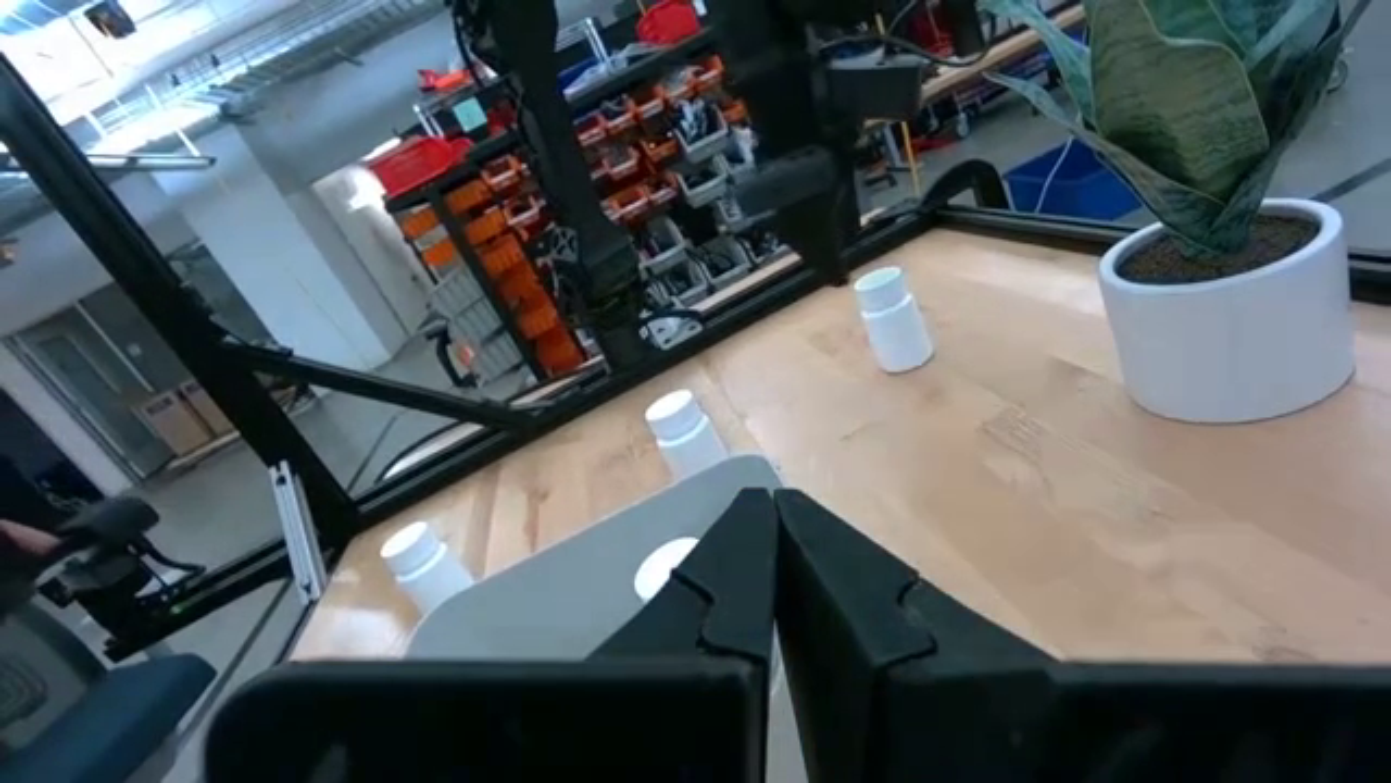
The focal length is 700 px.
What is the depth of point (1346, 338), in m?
0.314
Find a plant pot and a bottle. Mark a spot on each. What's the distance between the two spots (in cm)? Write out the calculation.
Plant pot: pixel (1233, 344), depth ≈ 30.9 cm
Bottle: pixel (900, 340), depth ≈ 51.1 cm
Difference across the image ≈ 9.3 cm
Depth difference = 51.1 - 30.9 = 20.2 cm
Straight-line distance = sqrt(difference across the image^2 + depth difference^2) = sqrt(9.3^2 + 20.2^2) = 22.2 cm
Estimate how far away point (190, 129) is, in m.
4.788
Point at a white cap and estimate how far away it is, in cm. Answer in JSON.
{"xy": [881, 290], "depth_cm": 50.0}
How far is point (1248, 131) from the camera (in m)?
0.275
